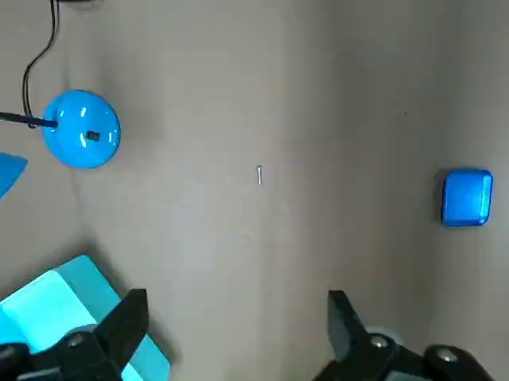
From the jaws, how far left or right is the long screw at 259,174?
right 0.8 cm

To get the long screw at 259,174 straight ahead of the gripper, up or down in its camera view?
up

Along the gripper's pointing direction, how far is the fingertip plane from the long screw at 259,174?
approximately 43.5 cm

